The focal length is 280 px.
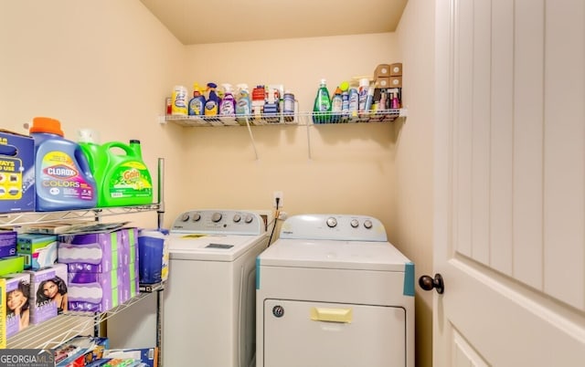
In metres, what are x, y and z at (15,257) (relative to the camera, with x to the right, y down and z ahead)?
(-0.77, 0.21, 0.78)

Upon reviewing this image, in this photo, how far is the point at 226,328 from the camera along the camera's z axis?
1.28m

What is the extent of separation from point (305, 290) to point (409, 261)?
1.64 feet

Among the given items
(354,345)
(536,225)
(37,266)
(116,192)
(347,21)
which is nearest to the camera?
(536,225)

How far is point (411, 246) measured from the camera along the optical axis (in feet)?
5.41

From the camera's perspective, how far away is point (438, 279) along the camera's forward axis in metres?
0.96

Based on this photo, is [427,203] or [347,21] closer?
[427,203]

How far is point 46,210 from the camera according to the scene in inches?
29.8

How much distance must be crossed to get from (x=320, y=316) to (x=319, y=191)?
106 centimetres

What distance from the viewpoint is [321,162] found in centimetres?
219

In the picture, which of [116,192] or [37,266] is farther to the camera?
[116,192]

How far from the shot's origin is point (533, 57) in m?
0.55

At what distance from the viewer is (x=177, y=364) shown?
4.38 feet

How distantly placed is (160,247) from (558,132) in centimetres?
127

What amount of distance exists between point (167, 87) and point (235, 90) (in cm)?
50

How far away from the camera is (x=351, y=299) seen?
49.9 inches

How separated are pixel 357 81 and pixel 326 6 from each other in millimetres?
528

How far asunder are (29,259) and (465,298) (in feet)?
4.16

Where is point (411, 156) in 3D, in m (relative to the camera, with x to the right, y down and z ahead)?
(0.70, -0.16, 1.63)

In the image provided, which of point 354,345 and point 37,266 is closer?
point 37,266

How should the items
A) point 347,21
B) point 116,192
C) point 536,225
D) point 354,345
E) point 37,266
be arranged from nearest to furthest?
point 536,225
point 37,266
point 116,192
point 354,345
point 347,21

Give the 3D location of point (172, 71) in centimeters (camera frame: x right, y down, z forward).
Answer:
(-92, -86, 213)

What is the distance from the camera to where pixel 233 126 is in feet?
7.43
